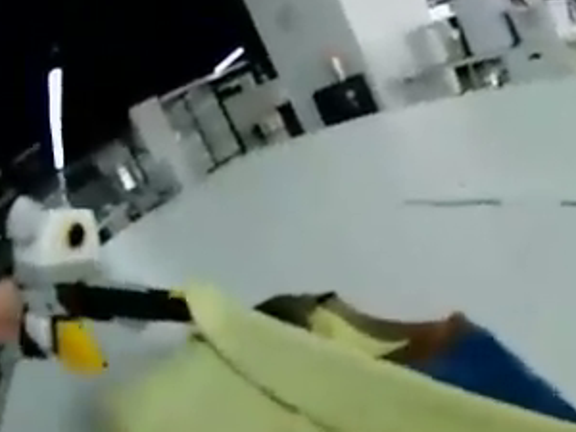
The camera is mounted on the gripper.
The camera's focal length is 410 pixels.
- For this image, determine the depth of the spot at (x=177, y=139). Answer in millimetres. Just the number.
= 6305
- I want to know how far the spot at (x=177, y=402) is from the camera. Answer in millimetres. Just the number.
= 269
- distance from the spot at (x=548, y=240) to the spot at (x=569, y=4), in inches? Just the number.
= 99.2
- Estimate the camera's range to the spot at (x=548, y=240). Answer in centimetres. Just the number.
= 24.4
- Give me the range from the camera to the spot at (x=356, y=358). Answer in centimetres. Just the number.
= 20.4
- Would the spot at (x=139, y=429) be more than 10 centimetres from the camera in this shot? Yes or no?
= Yes
